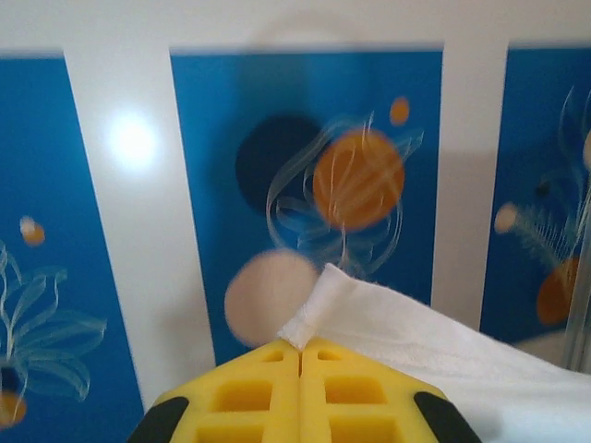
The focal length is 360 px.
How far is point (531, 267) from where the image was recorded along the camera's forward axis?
2.455 feet

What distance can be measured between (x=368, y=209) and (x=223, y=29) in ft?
1.135

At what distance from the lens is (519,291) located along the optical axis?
758 mm

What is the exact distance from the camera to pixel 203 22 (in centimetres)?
46.9

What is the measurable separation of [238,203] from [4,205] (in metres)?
0.300

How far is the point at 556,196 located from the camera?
0.715 m

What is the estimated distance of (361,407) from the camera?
0.061 m

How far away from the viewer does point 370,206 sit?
23.88 inches

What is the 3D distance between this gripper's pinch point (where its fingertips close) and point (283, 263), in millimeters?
499

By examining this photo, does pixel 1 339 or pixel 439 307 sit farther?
pixel 439 307

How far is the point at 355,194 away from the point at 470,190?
0.742 feet

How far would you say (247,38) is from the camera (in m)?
0.488

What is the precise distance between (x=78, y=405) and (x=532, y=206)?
0.875 metres

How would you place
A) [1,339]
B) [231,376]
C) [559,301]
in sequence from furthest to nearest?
1. [559,301]
2. [1,339]
3. [231,376]

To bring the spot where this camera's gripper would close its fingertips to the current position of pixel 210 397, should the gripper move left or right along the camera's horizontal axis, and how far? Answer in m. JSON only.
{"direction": "left", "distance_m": 0.017}

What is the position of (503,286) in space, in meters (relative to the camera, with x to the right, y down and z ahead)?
(0.428, 0.135, 0.742)

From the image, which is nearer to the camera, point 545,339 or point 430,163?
point 430,163

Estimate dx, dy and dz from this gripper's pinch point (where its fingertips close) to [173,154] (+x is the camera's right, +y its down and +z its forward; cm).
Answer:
(-17.1, -12.7, 40.7)

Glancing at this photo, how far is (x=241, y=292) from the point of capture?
58.4 cm

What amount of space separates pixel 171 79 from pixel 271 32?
0.150 meters

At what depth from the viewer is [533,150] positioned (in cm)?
67.0

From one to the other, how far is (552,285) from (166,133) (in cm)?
83.2

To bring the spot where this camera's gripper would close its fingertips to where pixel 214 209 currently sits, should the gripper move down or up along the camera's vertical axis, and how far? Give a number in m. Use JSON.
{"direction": "up", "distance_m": 0.052}

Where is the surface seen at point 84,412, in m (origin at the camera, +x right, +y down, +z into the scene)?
(-0.334, 0.302, 0.567)

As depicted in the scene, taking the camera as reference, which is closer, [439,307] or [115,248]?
[115,248]

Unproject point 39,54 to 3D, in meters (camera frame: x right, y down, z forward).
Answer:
(-0.306, -0.198, 0.429)

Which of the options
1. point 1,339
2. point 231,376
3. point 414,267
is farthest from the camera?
point 414,267
